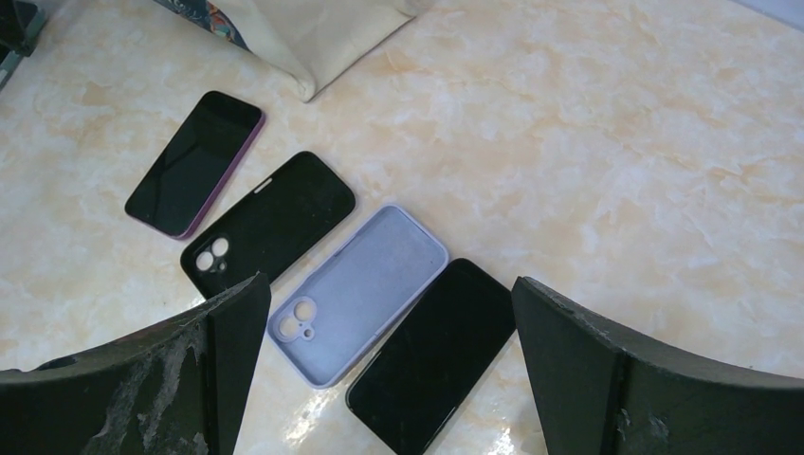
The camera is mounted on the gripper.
Depth reading at the phone case near (367,283)? In centimeters, please. Tell me briefly. Answer: 33.8 cm, roughly.
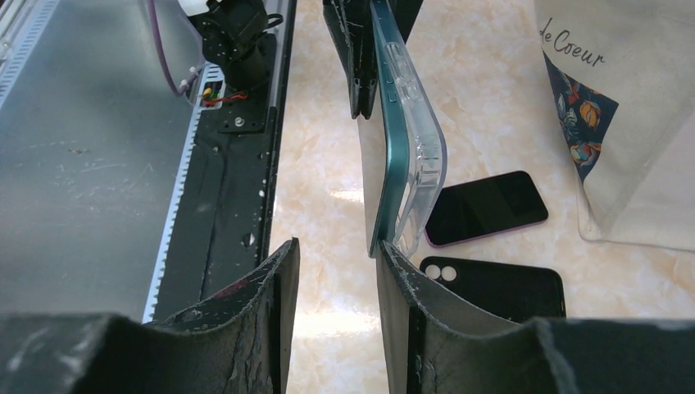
Depth reading at the black phone near (483,207)? In centimeters, please. Tell me briefly. Answer: 42.4 cm, roughly.
